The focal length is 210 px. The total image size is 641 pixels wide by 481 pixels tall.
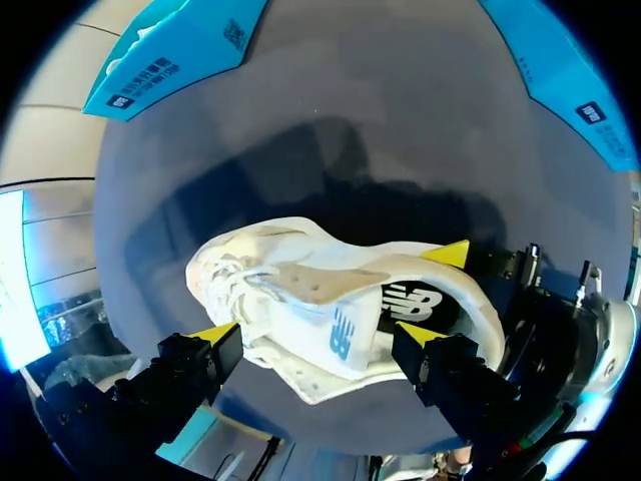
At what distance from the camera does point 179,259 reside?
0.26 m

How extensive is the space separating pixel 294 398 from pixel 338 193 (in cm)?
29.0

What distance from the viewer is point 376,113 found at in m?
0.18

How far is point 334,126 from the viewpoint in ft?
0.63

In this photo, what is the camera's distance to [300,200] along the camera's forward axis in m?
0.21

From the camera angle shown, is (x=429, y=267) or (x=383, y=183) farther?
(x=383, y=183)

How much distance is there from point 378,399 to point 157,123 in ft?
1.84

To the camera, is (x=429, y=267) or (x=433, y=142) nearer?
(x=429, y=267)

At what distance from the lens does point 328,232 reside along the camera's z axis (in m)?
0.21

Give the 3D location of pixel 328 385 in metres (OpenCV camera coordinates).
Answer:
(0.006, 0.087, 0.111)

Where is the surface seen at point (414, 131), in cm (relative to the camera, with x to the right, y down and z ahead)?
(9.5, -11.3, 17.4)

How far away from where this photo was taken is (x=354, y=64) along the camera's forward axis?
0.17 meters

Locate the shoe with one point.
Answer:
(301, 302)

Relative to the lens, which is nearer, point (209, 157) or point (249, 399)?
point (209, 157)

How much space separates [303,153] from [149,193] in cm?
27.8

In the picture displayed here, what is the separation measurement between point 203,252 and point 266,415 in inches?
12.35

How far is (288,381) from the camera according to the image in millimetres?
111

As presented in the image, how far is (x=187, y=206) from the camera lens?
0.25 m
